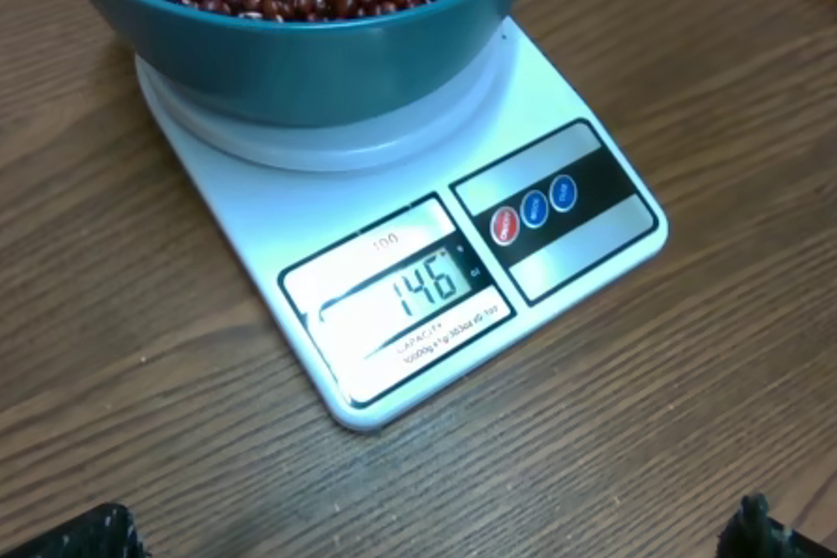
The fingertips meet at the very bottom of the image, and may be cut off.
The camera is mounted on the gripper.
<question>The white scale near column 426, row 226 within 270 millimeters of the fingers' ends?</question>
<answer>Yes</answer>
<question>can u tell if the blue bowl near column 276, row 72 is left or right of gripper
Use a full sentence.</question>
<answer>Horizontally, the blue bowl near column 276, row 72 is offset from the gripper to the left.</answer>
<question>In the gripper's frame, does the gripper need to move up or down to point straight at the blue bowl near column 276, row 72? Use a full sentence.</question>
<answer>In the gripper's own frame, the vertical direction toward the blue bowl near column 276, row 72 is up.</answer>
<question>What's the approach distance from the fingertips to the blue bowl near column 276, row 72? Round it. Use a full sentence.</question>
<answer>Only counting the approach direction, the blue bowl near column 276, row 72 is forward of the fingertip plane by 11 centimeters.</answer>
